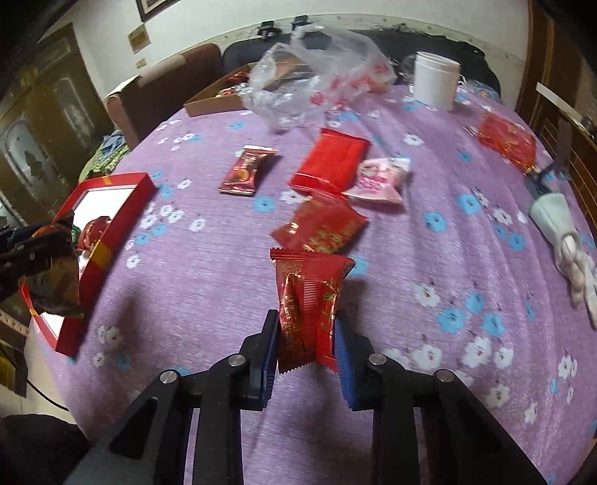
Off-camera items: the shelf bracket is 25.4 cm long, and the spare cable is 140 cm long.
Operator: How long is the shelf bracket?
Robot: The shelf bracket is 25.4 cm long.
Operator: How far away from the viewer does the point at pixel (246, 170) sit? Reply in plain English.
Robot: Maybe 0.231m.
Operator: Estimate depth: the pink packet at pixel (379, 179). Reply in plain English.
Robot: About 0.185m.
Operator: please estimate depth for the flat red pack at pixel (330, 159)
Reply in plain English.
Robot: The depth is 0.216m.
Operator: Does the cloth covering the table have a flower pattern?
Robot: Yes, it does.
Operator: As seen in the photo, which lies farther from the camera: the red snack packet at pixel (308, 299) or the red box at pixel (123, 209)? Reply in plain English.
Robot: That's the red box.
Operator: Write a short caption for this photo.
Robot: Gripper picking up a shiny wrapped packet
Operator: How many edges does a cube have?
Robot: Twelve edges
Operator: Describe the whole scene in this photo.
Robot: A black two-fingered gripper holds a red packet above a purple floral cloth, with more small packets lying beyond it. A red-edged box with a white inside sits on the left, with part of another black gripper beside it. A clear plastic bag, a shallow box and a white mug are toward the back.
